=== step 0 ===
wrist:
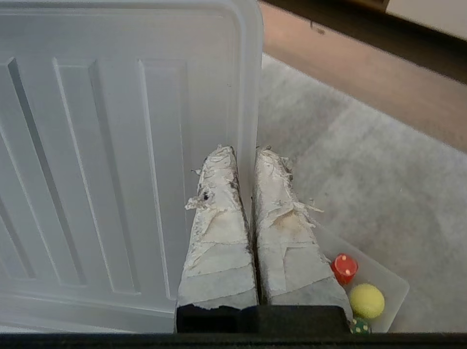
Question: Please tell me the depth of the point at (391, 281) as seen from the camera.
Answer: 0.719 m

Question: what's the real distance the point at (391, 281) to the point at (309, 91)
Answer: 0.636 m

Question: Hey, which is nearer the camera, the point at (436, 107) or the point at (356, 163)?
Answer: the point at (356, 163)

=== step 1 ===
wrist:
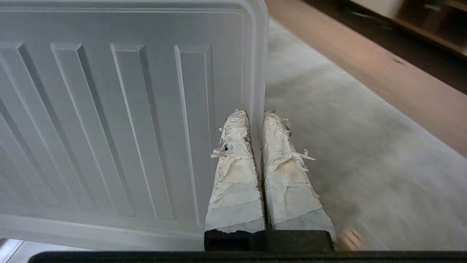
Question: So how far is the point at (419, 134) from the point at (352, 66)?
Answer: 0.422 m

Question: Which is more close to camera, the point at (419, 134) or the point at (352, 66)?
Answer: the point at (419, 134)

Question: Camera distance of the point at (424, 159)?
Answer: 0.795 m

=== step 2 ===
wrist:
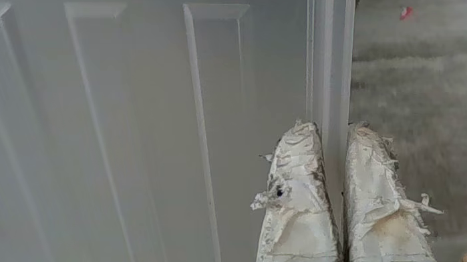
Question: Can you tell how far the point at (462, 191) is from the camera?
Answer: 0.782 m

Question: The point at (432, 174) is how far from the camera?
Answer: 0.817 m

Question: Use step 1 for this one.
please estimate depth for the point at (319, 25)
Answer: 1.351 m

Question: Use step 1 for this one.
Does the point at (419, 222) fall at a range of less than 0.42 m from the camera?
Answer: nope

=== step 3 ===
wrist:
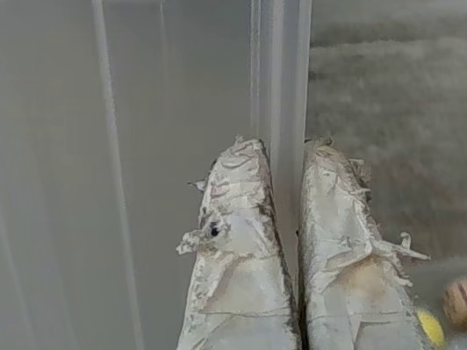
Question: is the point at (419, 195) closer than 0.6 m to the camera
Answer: nope

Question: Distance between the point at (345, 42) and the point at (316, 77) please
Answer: 0.125 m

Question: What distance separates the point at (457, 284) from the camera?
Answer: 0.732 m

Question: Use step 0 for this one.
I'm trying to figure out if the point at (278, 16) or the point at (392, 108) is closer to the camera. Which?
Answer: the point at (392, 108)

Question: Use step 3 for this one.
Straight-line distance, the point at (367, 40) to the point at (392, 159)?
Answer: 0.314 m

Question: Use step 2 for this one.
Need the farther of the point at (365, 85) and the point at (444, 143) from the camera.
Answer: the point at (365, 85)

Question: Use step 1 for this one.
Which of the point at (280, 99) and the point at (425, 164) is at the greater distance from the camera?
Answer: the point at (280, 99)

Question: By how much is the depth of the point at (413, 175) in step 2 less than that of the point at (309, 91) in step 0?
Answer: 0.247 m

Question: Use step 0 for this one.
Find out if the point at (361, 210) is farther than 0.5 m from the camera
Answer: yep

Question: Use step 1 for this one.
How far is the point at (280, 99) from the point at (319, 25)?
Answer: 0.662 m

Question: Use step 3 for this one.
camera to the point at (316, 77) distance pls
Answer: 1.073 m

